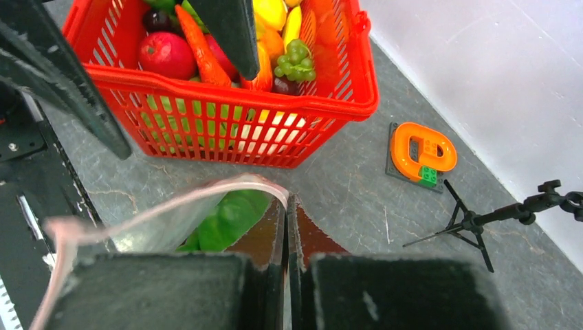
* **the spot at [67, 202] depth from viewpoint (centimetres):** 42.3
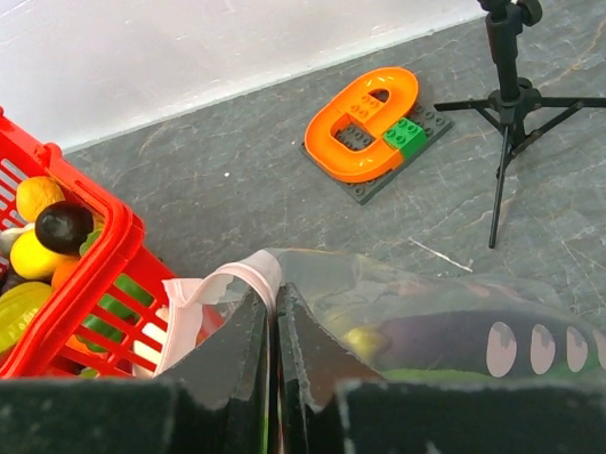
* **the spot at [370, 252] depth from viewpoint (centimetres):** 49.0
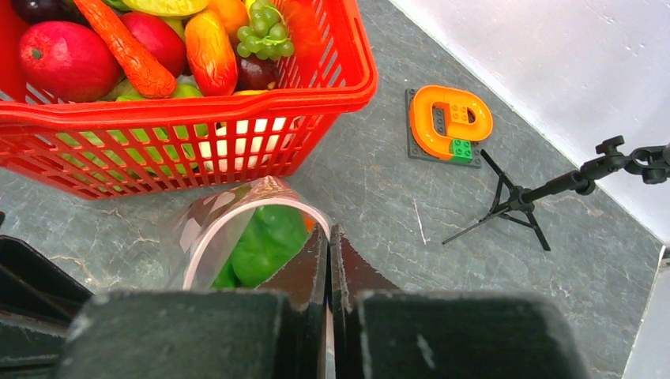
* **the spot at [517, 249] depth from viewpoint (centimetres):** 52.7
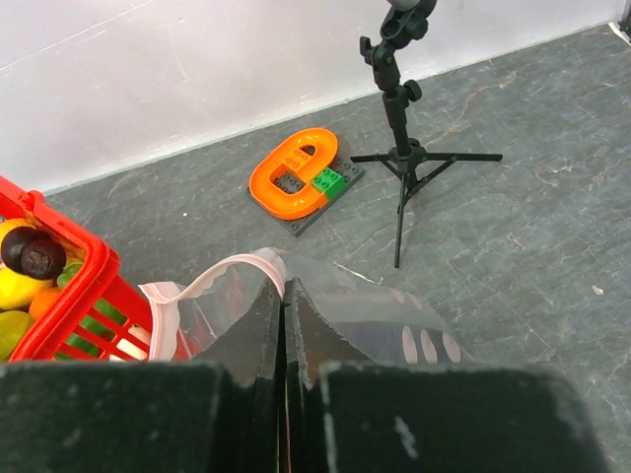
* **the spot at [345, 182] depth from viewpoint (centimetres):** 56.8
